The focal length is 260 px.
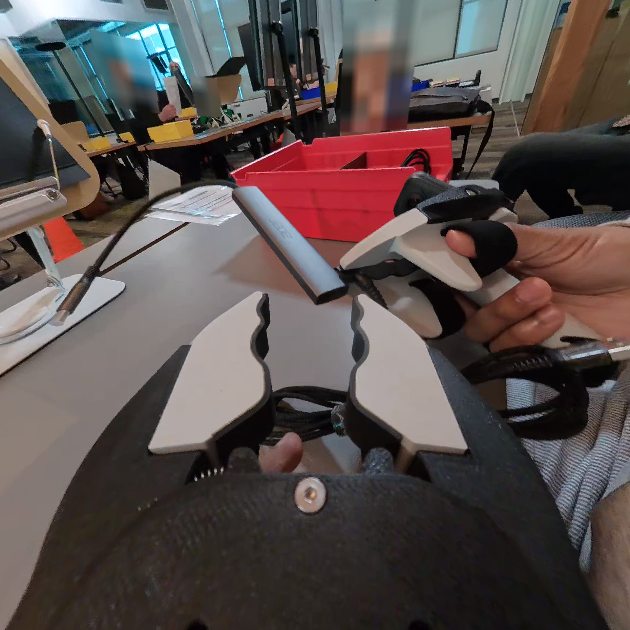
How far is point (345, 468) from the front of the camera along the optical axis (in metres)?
0.17

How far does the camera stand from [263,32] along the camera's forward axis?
34.30 inches

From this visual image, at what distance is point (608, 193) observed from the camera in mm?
926

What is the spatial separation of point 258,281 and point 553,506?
1.131ft

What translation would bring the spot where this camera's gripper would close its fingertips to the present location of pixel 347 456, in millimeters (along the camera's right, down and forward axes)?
(24, 105, 34)

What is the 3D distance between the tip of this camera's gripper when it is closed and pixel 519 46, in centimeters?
657.2

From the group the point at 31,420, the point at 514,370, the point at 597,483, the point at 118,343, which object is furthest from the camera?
the point at 118,343

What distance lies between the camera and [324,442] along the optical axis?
18.7 cm

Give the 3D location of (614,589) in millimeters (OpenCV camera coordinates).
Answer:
(140, 129, 124)

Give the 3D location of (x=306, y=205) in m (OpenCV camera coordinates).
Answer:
(-0.012, -0.160, 0.387)

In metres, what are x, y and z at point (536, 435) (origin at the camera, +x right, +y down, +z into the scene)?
(0.110, 0.060, 0.131)

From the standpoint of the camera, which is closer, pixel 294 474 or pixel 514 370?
pixel 294 474

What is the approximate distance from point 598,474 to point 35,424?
0.47 m

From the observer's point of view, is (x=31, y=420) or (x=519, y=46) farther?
(x=519, y=46)

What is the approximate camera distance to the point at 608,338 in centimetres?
14.4

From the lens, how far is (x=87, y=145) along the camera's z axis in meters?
3.44

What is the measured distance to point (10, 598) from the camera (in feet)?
0.49

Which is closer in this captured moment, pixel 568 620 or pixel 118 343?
pixel 568 620

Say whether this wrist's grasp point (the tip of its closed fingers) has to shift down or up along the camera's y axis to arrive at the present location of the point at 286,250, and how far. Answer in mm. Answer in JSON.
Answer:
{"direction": "up", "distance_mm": 28}

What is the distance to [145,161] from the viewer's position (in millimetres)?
3937

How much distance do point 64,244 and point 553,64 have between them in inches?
161.06

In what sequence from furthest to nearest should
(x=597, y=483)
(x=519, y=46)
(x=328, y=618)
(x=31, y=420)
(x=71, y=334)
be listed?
(x=519, y=46) > (x=71, y=334) > (x=31, y=420) > (x=597, y=483) > (x=328, y=618)

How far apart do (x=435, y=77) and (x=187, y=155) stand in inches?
208.07

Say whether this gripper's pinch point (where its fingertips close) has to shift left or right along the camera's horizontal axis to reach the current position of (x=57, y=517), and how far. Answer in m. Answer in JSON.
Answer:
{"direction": "left", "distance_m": 0.048}

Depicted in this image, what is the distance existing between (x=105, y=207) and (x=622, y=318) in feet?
16.05

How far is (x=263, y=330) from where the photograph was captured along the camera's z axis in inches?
4.04

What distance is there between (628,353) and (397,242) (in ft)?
0.41
